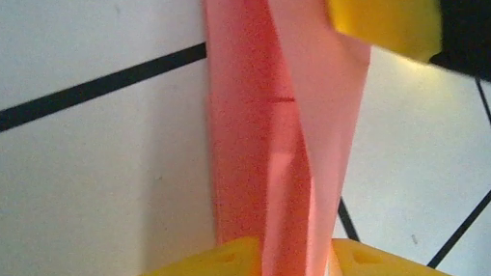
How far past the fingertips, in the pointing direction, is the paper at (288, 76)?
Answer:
3.3 cm
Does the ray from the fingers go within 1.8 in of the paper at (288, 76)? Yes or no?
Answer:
yes
